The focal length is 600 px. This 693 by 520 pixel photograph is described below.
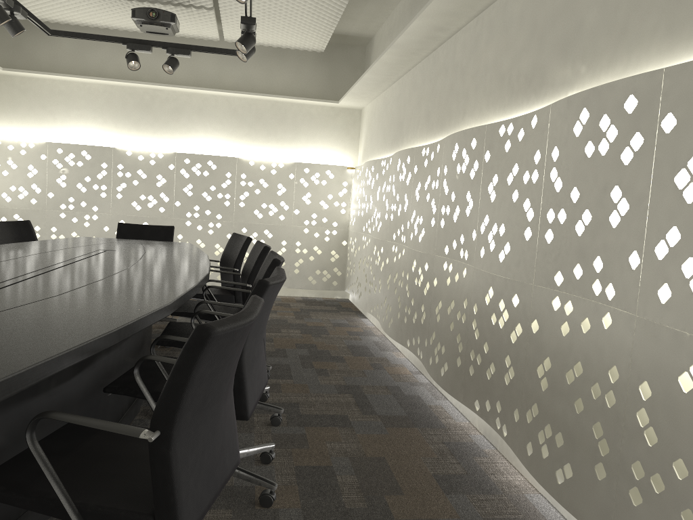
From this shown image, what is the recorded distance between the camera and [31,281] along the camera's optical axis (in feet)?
6.95

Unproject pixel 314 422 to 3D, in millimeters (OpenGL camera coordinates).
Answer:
(-147, -745, -2747)

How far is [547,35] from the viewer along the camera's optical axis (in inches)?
92.4

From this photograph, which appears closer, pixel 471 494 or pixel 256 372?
pixel 256 372

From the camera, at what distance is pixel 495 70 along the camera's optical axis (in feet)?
9.30

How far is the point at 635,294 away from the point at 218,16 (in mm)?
5028

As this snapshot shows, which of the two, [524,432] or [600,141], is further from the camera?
[524,432]

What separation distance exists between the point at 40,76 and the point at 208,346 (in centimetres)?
561

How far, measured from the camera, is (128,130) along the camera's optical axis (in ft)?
19.6

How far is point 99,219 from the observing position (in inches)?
232

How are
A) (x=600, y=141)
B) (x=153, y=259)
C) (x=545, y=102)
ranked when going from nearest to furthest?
(x=600, y=141), (x=545, y=102), (x=153, y=259)

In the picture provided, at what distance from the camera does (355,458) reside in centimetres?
239

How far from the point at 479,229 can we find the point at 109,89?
4.60 m

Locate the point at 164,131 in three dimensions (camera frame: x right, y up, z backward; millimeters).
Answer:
(-1836, 1291, -6042)

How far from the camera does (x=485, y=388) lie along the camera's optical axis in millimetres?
2604

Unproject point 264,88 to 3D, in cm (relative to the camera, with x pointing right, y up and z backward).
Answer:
(-84, 176, -616)

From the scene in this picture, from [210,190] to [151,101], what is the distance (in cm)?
106

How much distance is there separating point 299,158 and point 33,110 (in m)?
2.62

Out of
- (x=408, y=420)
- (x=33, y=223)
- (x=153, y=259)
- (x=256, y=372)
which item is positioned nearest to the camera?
(x=256, y=372)

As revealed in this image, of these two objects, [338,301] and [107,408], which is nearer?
[107,408]

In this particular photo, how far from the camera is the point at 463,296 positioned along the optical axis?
2.91m

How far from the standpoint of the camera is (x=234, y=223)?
6.10m

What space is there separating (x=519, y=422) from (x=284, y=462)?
0.90 meters
